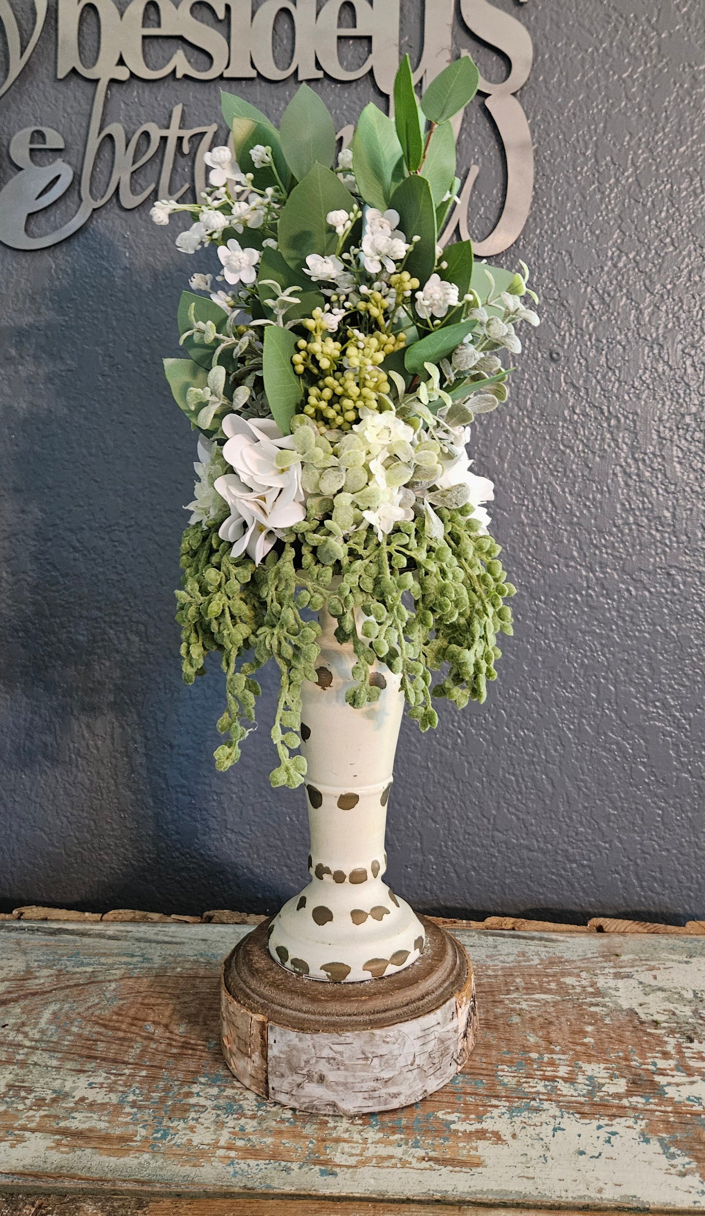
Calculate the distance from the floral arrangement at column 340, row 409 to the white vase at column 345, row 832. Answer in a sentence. Taking depth into account, the floral arrangement at column 340, row 409 and the white vase at column 345, row 832 are 25.6 cm apart.
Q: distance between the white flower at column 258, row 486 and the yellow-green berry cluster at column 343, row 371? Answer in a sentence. The distance separating the white flower at column 258, row 486 and the yellow-green berry cluster at column 343, row 371 is roughly 8.6 cm.
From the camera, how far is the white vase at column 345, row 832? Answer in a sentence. As far as I can tell, the white vase at column 345, row 832 is 65.6 cm from the camera.
